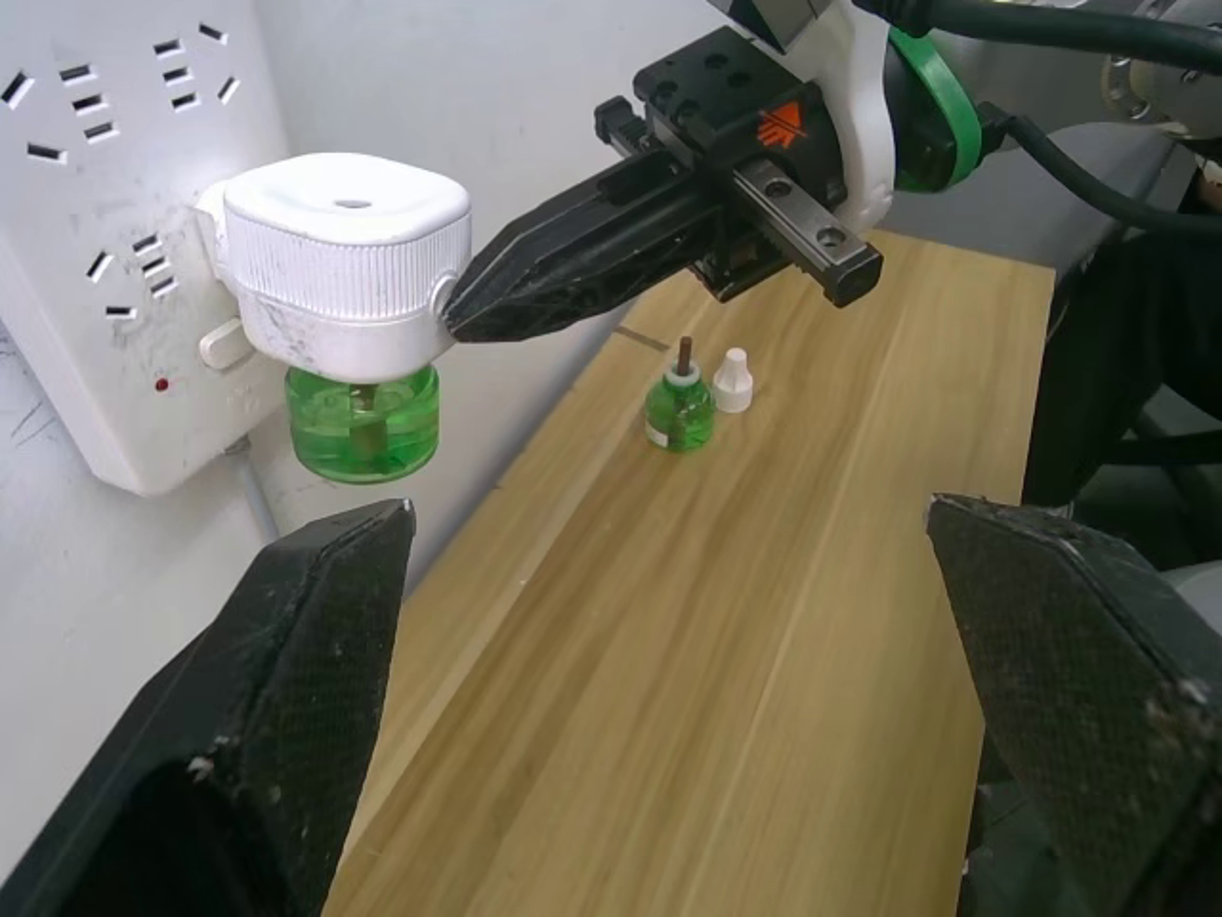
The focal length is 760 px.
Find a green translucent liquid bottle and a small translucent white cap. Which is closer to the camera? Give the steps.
Green translucent liquid bottle: at (358, 434), depth: about 21.3 cm
Small translucent white cap: at (732, 381), depth: about 48.3 cm
Depths: 21.3 < 48.3
Closer: green translucent liquid bottle
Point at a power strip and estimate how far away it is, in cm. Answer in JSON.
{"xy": [138, 104], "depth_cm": 17.7}
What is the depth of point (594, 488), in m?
0.462
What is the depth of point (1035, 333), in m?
0.556
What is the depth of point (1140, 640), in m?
0.064
